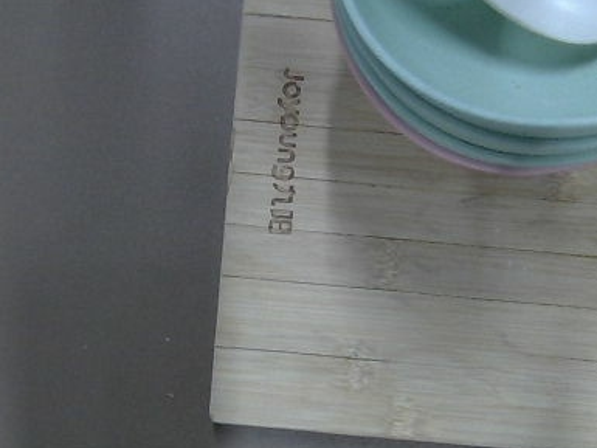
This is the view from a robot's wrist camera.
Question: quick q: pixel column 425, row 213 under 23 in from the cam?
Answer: yes

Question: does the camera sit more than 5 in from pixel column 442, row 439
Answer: yes

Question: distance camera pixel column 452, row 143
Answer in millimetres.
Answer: 236 mm

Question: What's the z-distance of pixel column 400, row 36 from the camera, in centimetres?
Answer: 24.4 cm

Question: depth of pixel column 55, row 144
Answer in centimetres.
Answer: 32.7 cm

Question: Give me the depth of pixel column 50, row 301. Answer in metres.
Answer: 0.323 m

